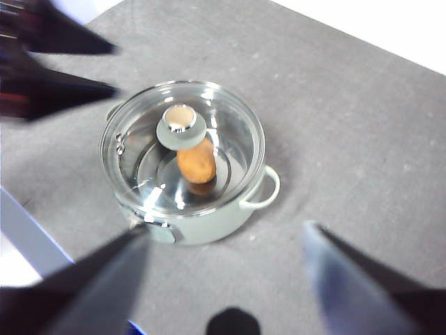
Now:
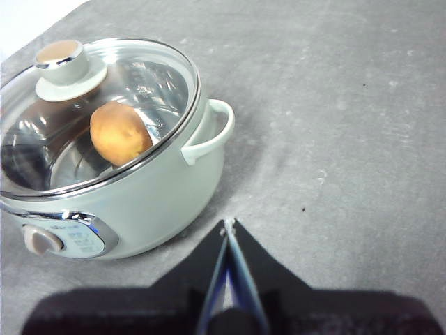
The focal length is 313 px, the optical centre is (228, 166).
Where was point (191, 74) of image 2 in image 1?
[259, 140]
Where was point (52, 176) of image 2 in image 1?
[141, 170]
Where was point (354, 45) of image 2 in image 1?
[392, 117]
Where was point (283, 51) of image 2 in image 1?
[334, 100]
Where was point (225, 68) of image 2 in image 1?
[282, 100]
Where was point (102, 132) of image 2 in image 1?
[186, 158]
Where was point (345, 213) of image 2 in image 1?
hidden
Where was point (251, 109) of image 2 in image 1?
[292, 150]
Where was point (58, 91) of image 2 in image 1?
[172, 140]
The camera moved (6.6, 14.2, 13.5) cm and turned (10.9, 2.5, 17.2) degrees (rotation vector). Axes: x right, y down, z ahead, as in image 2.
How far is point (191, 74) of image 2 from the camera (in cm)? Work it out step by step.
In image 1: (259, 140)
Lens distortion: small
Corrected for the turn = (259, 140) rotated by (-10.9, -2.5, -17.2) degrees = (245, 193)
Shift in y = 193 - 74 = 119 px
Pixels from centre = 193 - 166 = 27 px
Depth = (focal length * move down - pixels from centre * move ahead) / shift = (313 * 14.2 - 27 * 13.5) / 119 = (4444.6 - 364.5) / 119 = 4080.1 / 119 = 34.3 cm
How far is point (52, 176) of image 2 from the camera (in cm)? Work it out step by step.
In image 1: (141, 170)
Lens distortion: small
Corrected for the turn = (141, 170) rotated by (-10.9, -2.5, -17.2) degrees = (138, 259)
Shift in x = 138 - 52 = 86 px
Pixels from centre = 138 - 228 = -90 px
Depth = (focal length * move right - pixels from centre * move ahead) / shift = (313 * 6.6 - (-90) * 13.5) / 86 = (2065.8 - (-1215)) / 86 = 3280.8 / 86 = 38.1 cm
